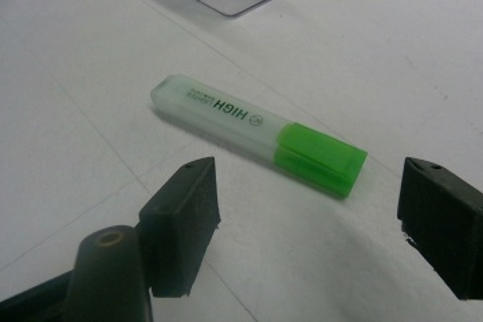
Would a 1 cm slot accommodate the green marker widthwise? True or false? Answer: false
